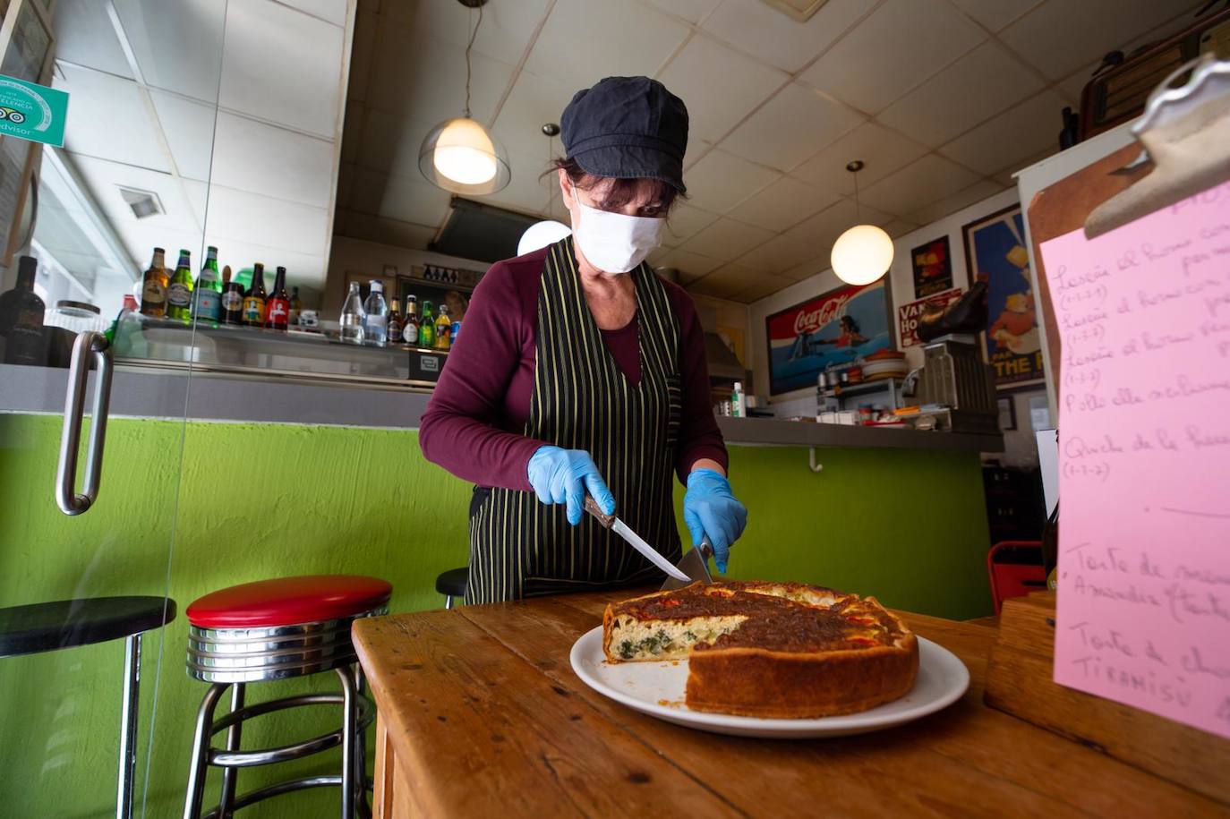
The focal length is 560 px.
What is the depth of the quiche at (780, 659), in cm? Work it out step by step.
Edge pixels: (602, 649), (918, 649)
Real size ≈ 31.0 cm
Apparent size = 918 - 602 = 316 px
Distance = focal length * real size / apparent size = 560 * 31.0 / 316 = 54.9 cm
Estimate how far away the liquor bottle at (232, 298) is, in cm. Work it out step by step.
Edge pixels: (234, 279), (230, 324)
Real size ≈ 28.9 cm
Apparent size = sqrt((234 - 230)^2 + (324 - 279)^2) = 45 px
Distance = focal length * real size / apparent size = 560 * 28.9 / 45 = 359.6 cm
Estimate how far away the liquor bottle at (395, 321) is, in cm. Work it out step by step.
Edge pixels: (396, 298), (394, 343)
Real size ≈ 35.0 cm
Apparent size = sqrt((396 - 394)^2 + (343 - 298)^2) = 45 px
Distance = focal length * real size / apparent size = 560 * 35.0 / 45 = 435.6 cm
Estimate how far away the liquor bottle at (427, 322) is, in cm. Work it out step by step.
Edge pixels: (428, 300), (425, 349)
Real size ≈ 38.9 cm
Apparent size = sqrt((428 - 425)^2 + (349 - 300)^2) = 49 px
Distance = focal length * real size / apparent size = 560 * 38.9 / 49 = 444.6 cm
